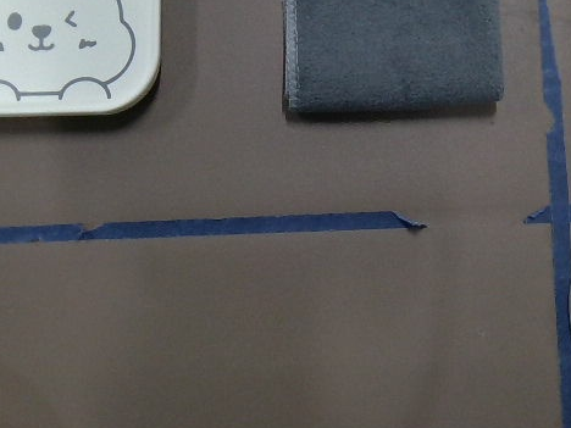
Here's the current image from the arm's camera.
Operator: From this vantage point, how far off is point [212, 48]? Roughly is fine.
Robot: 33 cm
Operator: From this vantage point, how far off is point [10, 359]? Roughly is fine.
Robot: 33 cm
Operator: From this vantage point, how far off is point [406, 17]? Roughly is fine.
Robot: 32 cm
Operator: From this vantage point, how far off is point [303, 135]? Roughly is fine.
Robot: 32 cm
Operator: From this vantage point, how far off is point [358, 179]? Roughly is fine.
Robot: 32 cm
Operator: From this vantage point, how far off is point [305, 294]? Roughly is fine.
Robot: 32 cm
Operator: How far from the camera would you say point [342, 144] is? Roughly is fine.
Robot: 32 cm
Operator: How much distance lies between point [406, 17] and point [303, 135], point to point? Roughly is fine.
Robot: 9 cm
